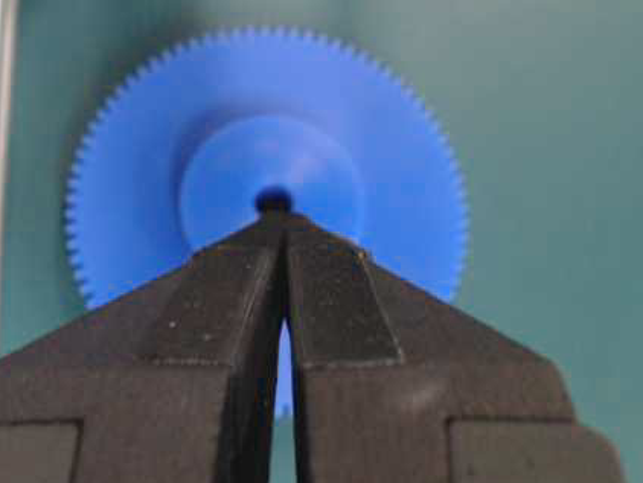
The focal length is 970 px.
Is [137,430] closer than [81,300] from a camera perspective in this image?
Yes

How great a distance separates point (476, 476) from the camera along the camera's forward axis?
0.090 m

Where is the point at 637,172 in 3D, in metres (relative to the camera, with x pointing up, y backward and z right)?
(0.023, -0.321, 0.104)

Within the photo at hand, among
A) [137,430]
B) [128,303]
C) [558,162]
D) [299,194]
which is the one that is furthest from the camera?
[558,162]

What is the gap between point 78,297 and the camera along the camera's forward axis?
289 millimetres

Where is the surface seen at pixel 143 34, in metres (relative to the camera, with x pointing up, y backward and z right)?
(0.067, -0.310, -0.057)

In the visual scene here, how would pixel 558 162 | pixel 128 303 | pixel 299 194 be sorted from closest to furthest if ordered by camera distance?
1. pixel 128 303
2. pixel 299 194
3. pixel 558 162

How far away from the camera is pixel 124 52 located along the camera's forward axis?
30.8cm

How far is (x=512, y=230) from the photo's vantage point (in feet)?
1.019

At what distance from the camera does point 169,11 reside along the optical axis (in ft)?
1.028

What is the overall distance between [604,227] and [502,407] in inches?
9.30

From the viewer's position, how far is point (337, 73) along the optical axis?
0.980ft

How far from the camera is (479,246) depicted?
308mm

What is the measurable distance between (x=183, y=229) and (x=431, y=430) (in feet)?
0.654

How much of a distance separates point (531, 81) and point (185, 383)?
0.255 meters

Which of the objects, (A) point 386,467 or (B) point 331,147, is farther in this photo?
(B) point 331,147

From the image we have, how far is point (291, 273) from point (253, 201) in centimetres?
15.1

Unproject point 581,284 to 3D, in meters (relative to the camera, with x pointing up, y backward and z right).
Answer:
(-0.014, -0.310, 0.082)

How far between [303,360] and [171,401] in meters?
0.017

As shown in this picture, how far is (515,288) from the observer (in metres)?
0.306

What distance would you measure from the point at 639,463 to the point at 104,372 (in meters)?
0.244

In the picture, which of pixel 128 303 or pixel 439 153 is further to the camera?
pixel 439 153

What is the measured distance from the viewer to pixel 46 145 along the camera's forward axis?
29.8 cm
